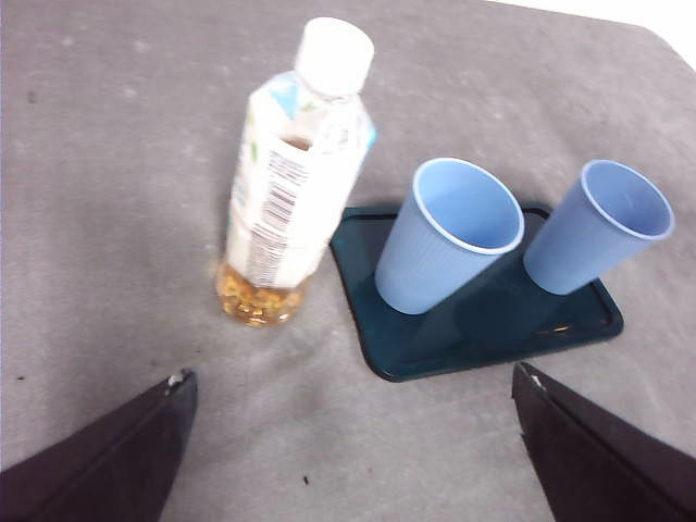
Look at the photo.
Query: left/right + up/down from the tool axis to the bottle @ (308, 138)
No need to be exact. Reply in plain English.
Result: Adjust 24 mm left and 44 mm up.
